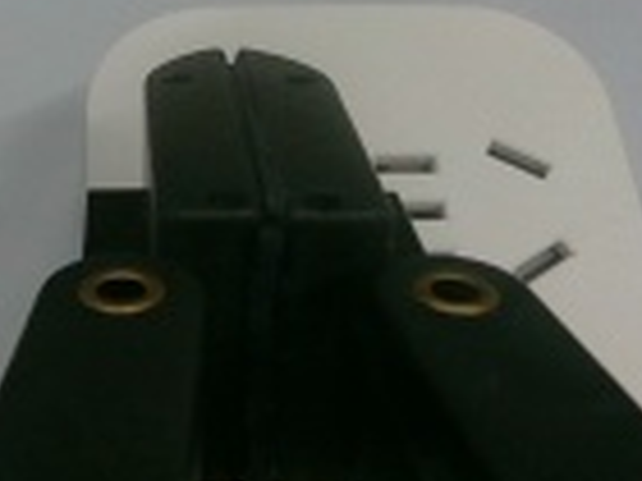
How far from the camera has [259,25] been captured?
0.439 ft

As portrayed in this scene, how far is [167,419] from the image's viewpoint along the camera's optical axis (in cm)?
6.3

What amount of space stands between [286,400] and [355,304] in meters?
0.012

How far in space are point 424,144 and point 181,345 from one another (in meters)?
0.068

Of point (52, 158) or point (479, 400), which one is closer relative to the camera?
point (479, 400)

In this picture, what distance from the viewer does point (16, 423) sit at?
61 mm

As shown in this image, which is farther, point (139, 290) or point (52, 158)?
point (52, 158)

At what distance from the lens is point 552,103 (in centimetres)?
13.7

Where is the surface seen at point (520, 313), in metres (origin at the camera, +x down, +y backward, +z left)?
(0.005, -0.078, -0.014)

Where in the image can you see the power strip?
(589, 208)

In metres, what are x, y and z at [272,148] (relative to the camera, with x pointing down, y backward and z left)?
(-0.008, -0.091, 0.005)

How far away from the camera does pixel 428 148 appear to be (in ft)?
0.428

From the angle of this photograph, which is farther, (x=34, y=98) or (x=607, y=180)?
(x=34, y=98)

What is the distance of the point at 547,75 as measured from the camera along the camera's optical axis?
5.46 inches

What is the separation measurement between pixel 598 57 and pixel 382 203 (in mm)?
110

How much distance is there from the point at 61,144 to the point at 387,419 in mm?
93

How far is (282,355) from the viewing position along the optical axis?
8.7 centimetres

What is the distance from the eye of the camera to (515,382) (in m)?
0.070
